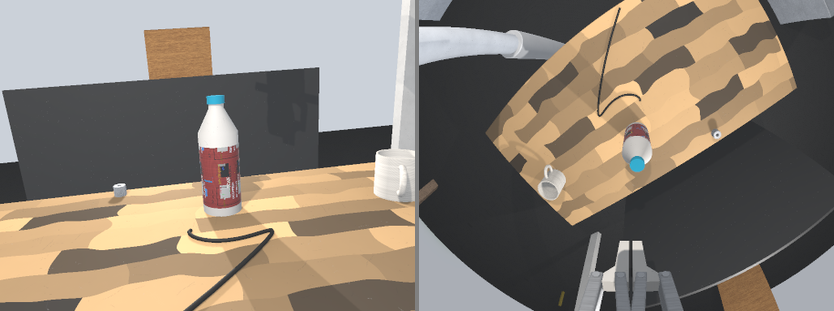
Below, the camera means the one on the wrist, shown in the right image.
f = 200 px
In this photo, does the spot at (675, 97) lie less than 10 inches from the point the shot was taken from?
No.
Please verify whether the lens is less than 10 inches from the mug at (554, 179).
No.
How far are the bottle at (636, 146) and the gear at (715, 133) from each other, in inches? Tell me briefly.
Somewhere around 10.8 inches.
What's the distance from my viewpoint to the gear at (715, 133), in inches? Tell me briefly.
Around 21.2 inches.
